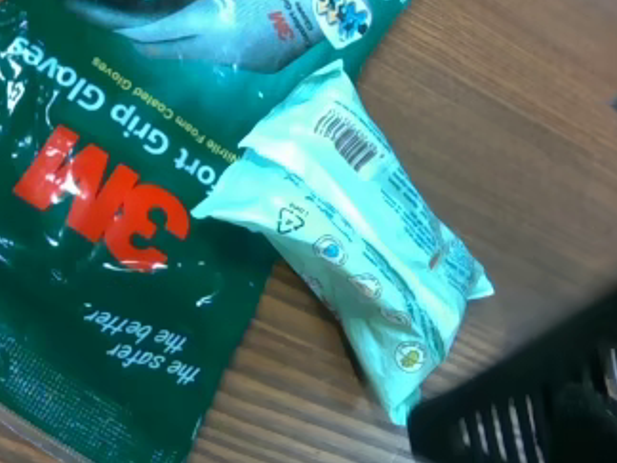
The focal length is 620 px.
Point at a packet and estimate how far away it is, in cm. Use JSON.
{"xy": [315, 191], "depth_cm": 21.3}
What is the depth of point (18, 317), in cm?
20.1
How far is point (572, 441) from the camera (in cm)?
8.4
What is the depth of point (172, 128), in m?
0.227
